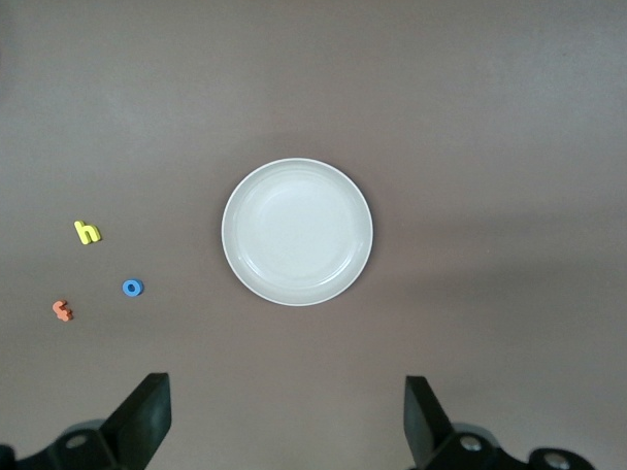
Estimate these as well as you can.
For the surface at (x=437, y=405) and the beige plate at (x=297, y=231), whose distance to the camera is larger?
The beige plate at (x=297, y=231), I'd say.

For the surface at (x=463, y=249) and the surface at (x=473, y=451), whose distance to the camera is larger?
The surface at (x=463, y=249), I'd say.

What's the camera's distance to the surface at (x=426, y=284)?
0.559 meters, roughly.

how far the beige plate at (x=297, y=231) from the surface at (x=437, y=405)
My estimate is 0.427 meters.

From where this photo was taken, how far away is the surface at (x=17, y=391)?
0.608 meters.

